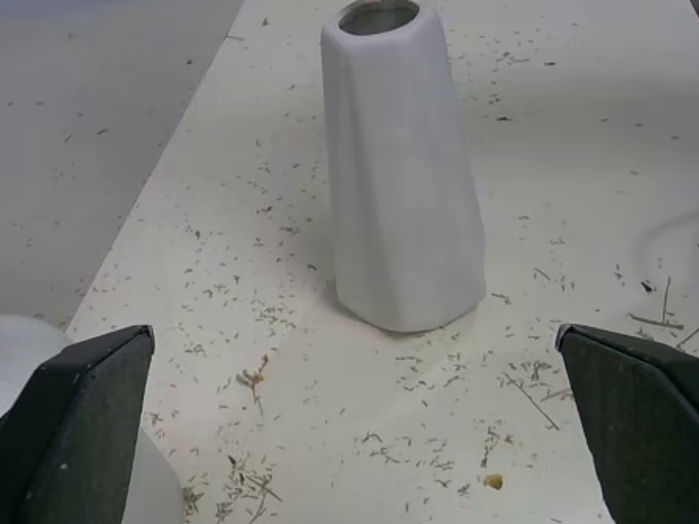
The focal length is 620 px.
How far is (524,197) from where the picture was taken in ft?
1.180

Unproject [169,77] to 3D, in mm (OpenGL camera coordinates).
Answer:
(-169, 173, -574)

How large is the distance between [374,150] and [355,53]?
36 millimetres

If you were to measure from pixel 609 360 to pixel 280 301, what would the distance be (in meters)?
0.256

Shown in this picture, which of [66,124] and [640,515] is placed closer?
[640,515]

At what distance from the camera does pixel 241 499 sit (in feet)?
0.828

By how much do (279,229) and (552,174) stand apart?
164mm

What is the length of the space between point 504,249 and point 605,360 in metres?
0.247

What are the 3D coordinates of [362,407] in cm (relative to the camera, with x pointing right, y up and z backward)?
(0.6, -6.6, -27.6)

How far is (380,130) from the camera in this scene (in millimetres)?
233

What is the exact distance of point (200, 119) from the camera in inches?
19.83

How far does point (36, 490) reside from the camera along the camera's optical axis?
59 millimetres

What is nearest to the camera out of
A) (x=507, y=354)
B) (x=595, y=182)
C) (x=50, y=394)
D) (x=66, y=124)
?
(x=50, y=394)

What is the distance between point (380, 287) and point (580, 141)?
0.612ft

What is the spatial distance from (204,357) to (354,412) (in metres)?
0.089

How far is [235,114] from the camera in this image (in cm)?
49.6

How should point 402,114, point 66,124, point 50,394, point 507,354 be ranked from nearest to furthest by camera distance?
point 50,394, point 402,114, point 507,354, point 66,124

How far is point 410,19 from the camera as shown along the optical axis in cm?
23.8

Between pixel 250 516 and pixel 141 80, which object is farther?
pixel 141 80

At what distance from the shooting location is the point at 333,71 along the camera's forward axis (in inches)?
9.07

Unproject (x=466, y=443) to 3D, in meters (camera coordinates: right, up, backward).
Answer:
(0.048, -0.076, -0.255)

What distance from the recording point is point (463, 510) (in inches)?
9.21

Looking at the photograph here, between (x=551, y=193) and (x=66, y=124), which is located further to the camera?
(x=66, y=124)
